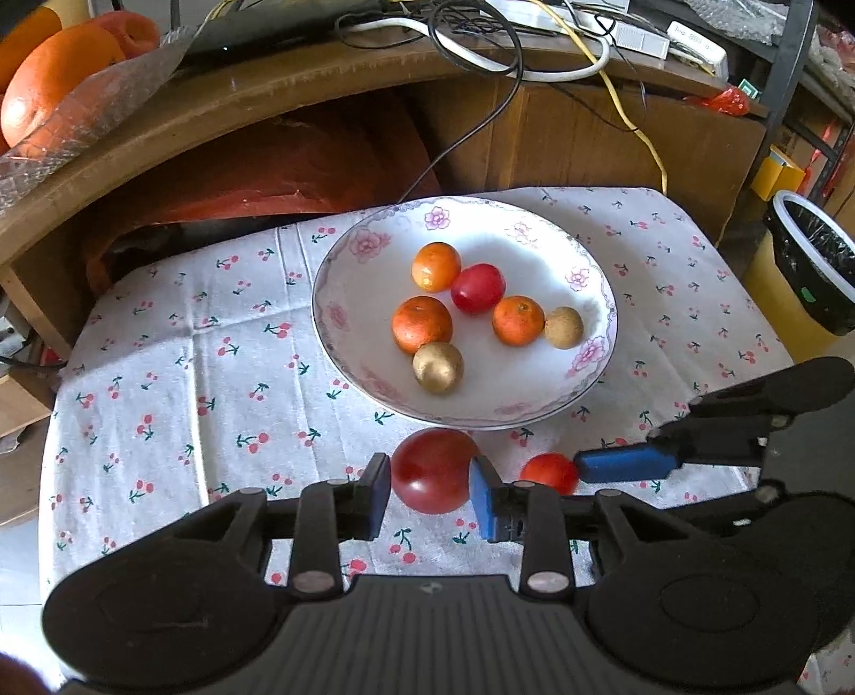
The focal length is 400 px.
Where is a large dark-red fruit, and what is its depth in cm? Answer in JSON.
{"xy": [434, 471], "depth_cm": 16.6}
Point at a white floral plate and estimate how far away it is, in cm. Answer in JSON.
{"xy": [373, 256], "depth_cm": 26.1}
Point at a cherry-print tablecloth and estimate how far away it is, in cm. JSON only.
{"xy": [177, 374], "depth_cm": 22.2}
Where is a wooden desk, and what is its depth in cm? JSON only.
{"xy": [256, 90], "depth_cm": 16.2}
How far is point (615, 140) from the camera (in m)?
0.299
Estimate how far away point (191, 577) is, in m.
0.053
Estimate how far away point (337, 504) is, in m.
0.103
